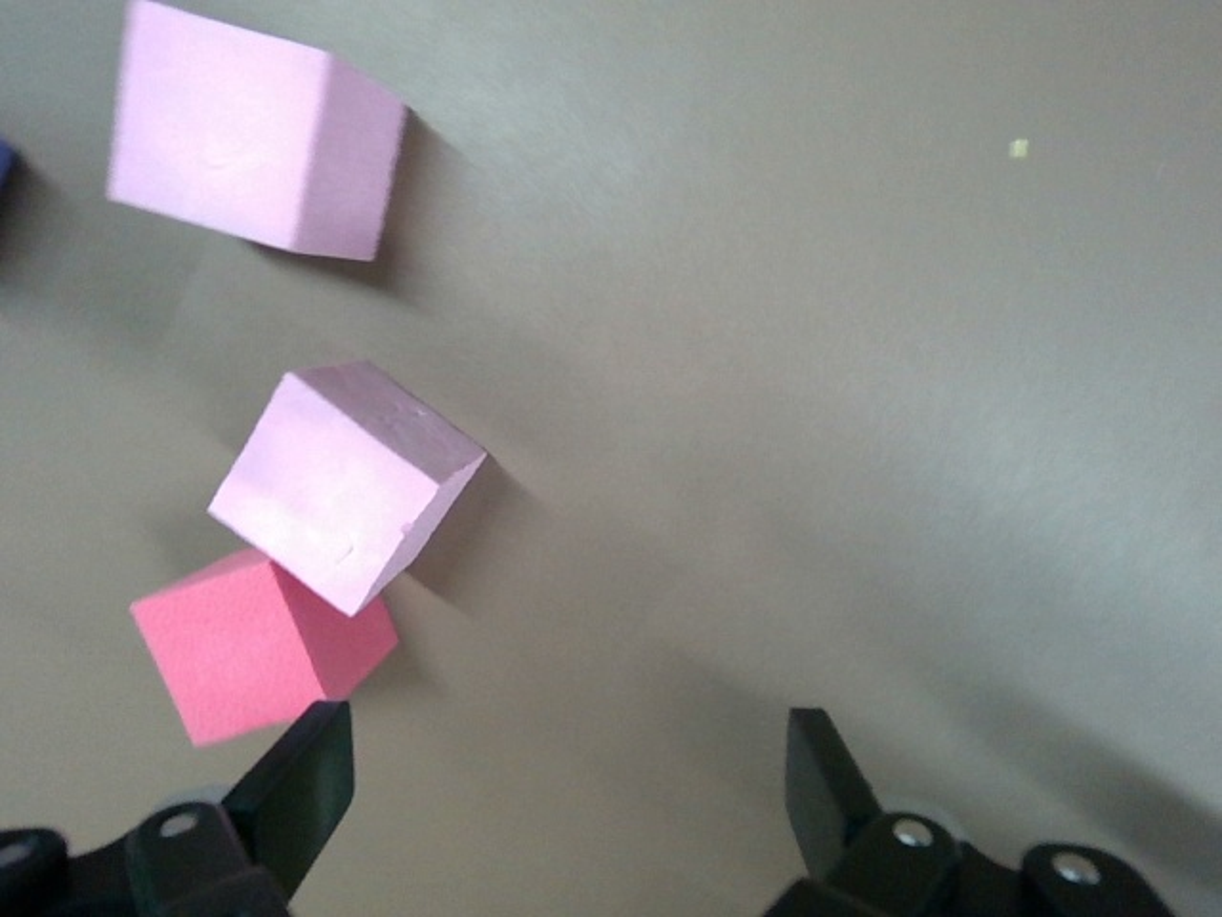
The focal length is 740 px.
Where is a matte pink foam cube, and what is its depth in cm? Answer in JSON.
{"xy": [252, 134], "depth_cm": 22.5}
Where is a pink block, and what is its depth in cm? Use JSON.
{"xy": [350, 469], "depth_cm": 24.6}
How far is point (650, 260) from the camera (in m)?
0.279
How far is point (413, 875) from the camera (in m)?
0.350
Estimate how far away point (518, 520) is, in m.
0.306
